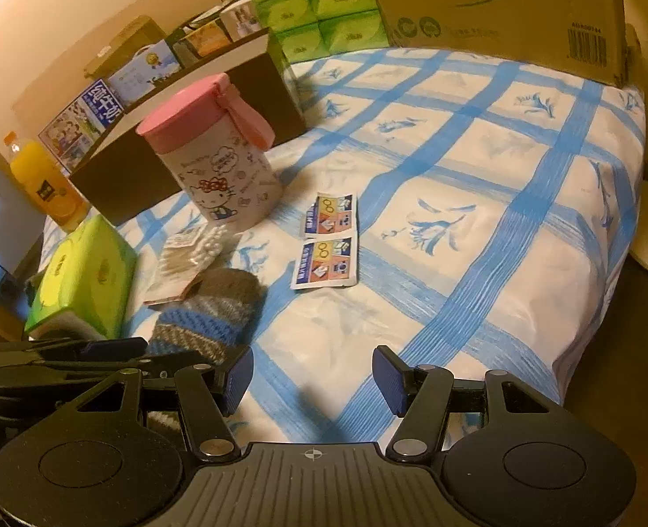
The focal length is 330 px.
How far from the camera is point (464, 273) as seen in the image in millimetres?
204

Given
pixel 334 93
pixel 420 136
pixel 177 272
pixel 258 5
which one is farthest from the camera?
pixel 258 5

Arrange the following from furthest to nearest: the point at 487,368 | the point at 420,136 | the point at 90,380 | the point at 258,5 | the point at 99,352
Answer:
the point at 258,5 → the point at 420,136 → the point at 99,352 → the point at 487,368 → the point at 90,380

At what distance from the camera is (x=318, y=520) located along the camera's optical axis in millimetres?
41

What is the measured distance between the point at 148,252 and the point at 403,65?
45.2 cm

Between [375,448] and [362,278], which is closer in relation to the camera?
[375,448]

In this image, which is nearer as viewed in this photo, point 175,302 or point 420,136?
point 175,302

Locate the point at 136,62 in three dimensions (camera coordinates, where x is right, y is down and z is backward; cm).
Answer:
(-57.7, -63.4, -76.2)

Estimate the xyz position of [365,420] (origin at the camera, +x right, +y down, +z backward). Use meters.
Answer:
(0.024, 0.087, -0.168)

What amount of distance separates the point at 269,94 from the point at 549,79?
1.149 feet

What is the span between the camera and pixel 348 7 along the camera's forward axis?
476mm

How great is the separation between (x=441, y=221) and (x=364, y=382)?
0.130m

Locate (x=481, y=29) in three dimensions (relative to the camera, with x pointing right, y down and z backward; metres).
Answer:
(0.231, -0.340, -0.349)

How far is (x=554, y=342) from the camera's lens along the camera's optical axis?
158mm

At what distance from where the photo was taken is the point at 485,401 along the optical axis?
0.081m

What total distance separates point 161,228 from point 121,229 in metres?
0.121

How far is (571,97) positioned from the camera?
10.34 inches

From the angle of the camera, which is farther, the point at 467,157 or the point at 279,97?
the point at 279,97

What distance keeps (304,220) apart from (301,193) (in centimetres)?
3.9

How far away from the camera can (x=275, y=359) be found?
0.714ft

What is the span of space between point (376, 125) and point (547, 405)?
1.117 feet

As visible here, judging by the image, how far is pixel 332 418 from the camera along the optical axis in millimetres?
177

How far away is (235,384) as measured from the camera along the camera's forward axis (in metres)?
0.109
